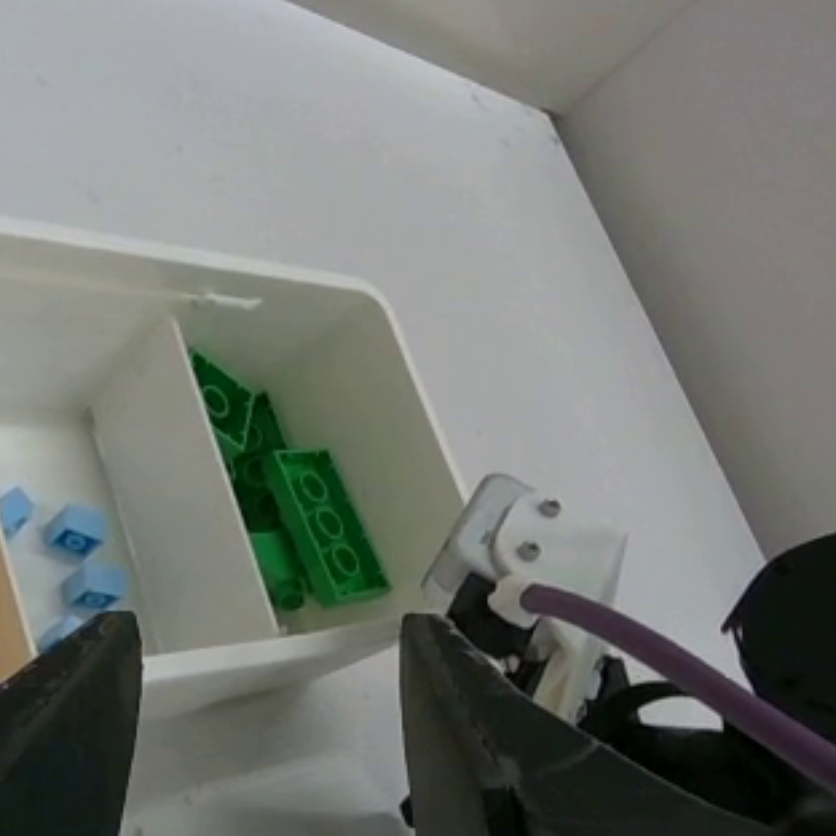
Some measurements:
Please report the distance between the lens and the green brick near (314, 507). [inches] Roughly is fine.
Relative to the camera, the green brick near (314, 507) sits at a depth of 16in.

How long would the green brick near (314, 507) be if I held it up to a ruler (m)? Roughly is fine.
The maximum extent of the green brick near (314, 507) is roughly 0.06m.

